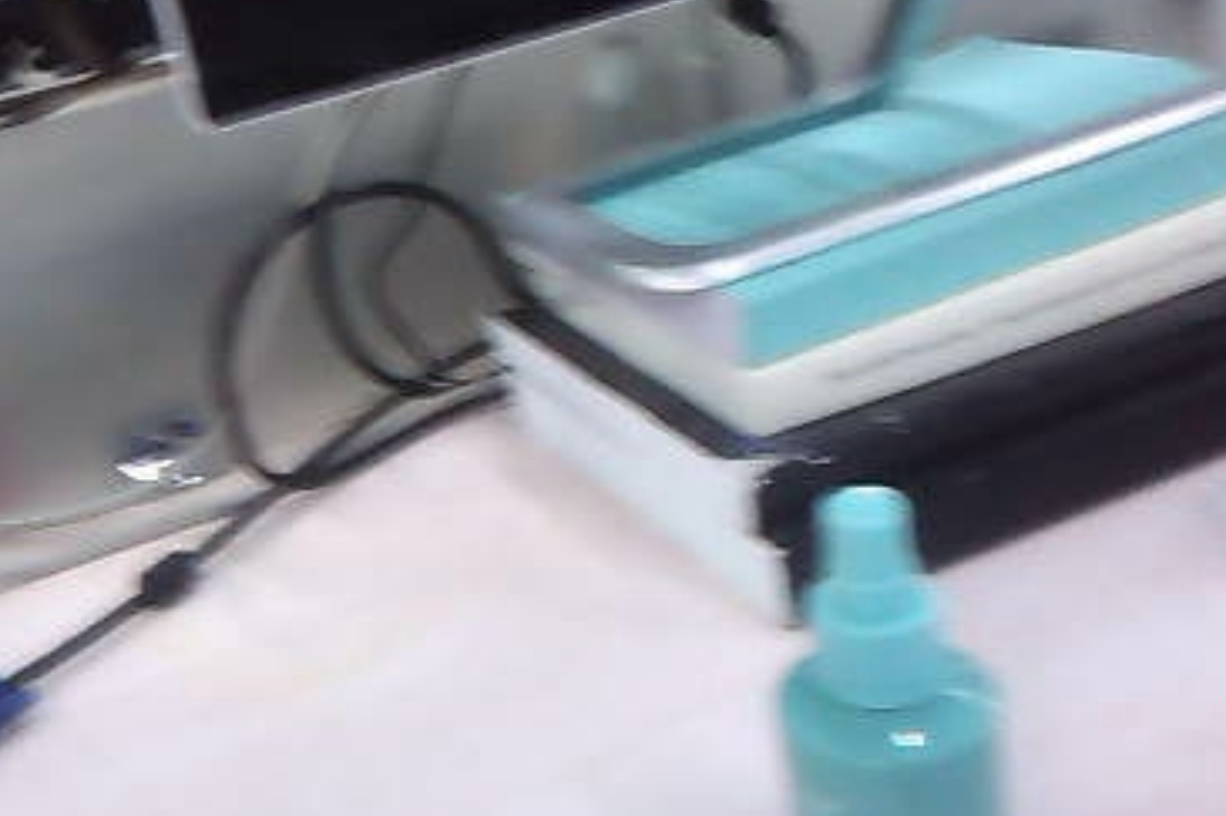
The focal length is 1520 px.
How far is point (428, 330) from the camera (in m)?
0.683
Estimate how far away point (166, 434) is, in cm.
66.2
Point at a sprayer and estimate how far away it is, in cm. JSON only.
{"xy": [901, 800], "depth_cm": 30.9}
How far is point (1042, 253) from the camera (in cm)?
52.6
